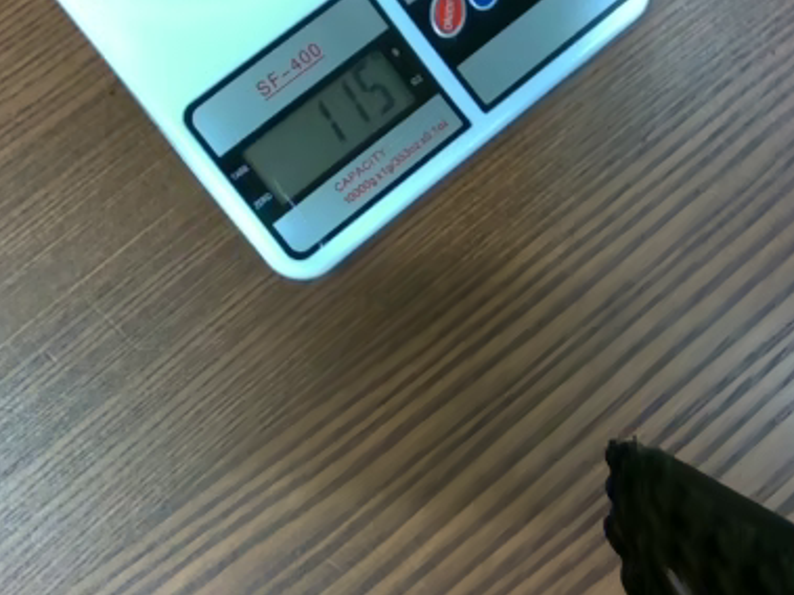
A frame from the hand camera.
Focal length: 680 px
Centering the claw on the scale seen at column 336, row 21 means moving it 0.01 m to the right and 0.04 m up.
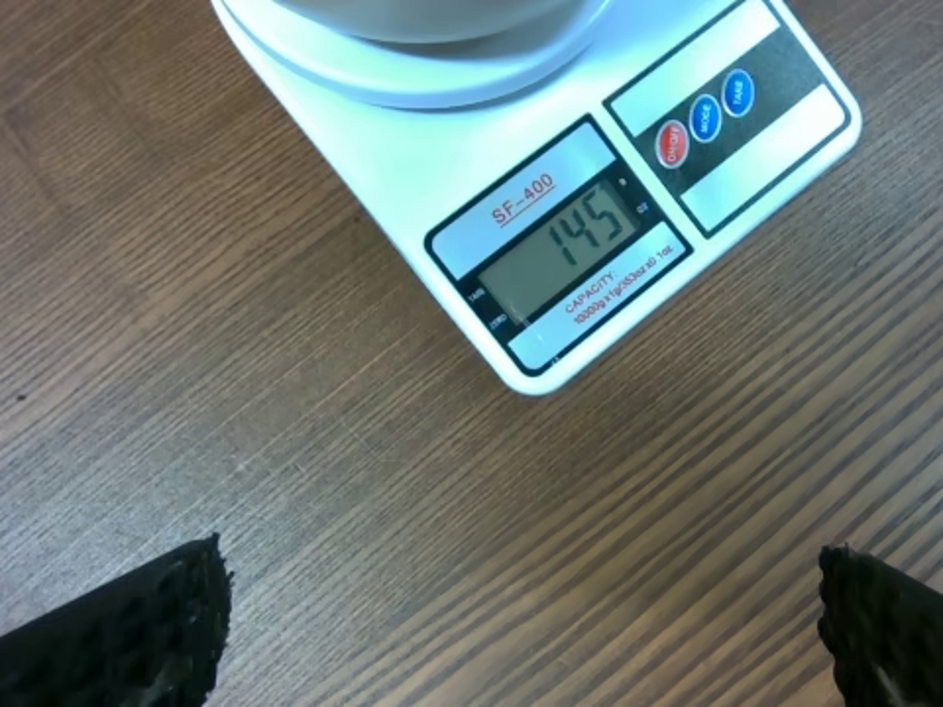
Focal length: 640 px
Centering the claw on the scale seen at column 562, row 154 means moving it 0.01 m to the right and 0.04 m up.
